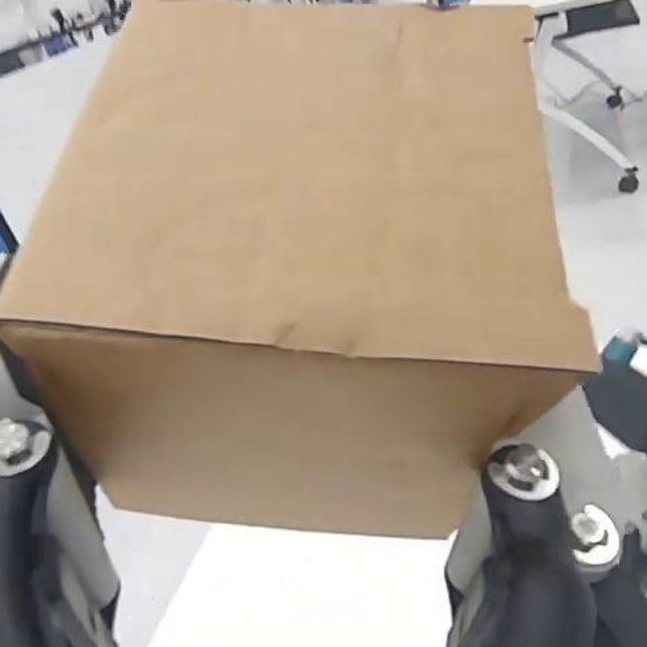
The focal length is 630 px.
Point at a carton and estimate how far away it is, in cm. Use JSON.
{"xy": [297, 261], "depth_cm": 8.5}
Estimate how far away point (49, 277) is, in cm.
8.4
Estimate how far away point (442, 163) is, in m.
0.10
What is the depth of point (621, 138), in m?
2.64
